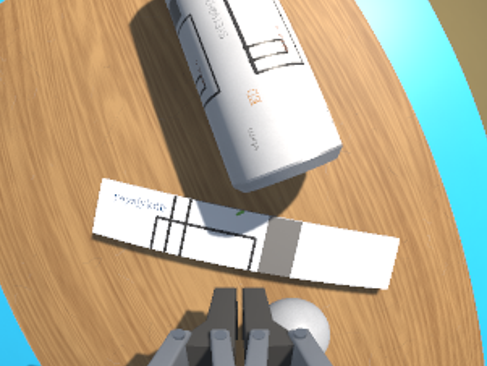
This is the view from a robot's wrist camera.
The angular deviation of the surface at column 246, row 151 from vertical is 49°.
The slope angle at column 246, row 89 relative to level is 20°.
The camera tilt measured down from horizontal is 87°.
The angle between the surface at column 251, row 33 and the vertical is 87°.
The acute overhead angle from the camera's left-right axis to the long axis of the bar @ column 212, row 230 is 12°.
